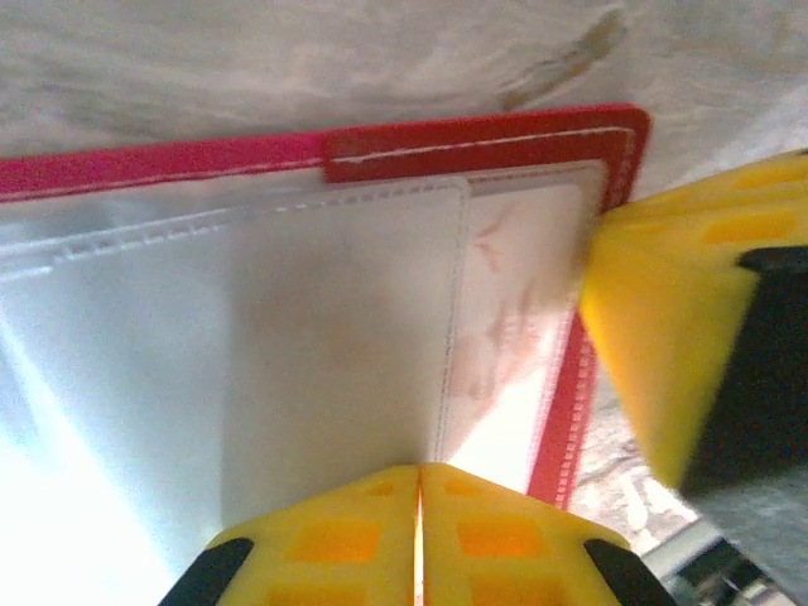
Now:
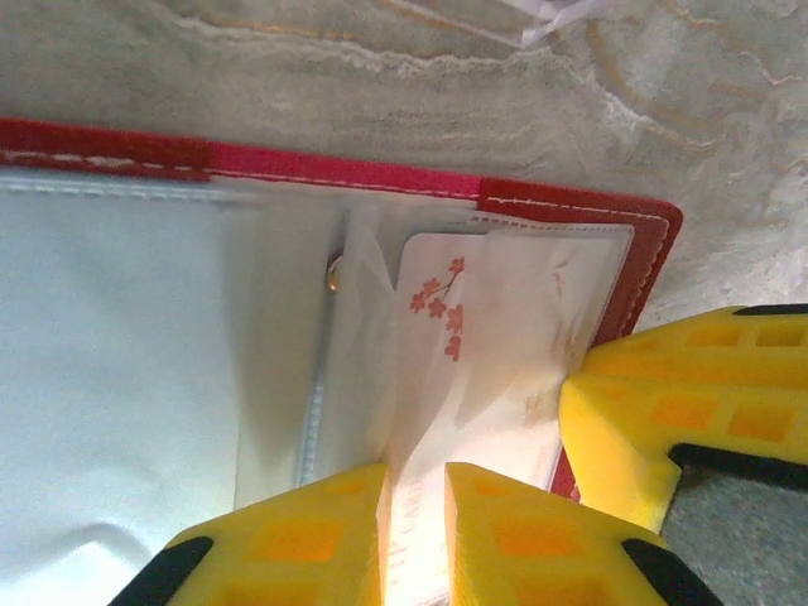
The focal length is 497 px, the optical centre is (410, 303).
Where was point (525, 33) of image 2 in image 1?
out of view
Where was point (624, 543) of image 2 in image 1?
on the gripper
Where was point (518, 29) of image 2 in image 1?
out of view
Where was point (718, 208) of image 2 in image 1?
[708, 28]
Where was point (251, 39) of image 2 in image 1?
out of view
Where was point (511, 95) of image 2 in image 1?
out of view
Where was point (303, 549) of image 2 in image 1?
on the gripper
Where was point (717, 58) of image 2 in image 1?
out of view
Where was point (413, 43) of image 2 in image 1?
out of view
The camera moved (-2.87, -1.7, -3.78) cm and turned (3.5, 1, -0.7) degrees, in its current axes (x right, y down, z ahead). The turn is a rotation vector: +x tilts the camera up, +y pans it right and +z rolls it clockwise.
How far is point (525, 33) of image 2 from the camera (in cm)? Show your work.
Same point in image 1: out of view, so can't triangulate
Depth by eye ≈ 7.8 cm
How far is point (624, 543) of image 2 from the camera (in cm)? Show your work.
Same point in image 1: it moves with the camera, so can't triangulate
Depth by eye ≈ 6.2 cm
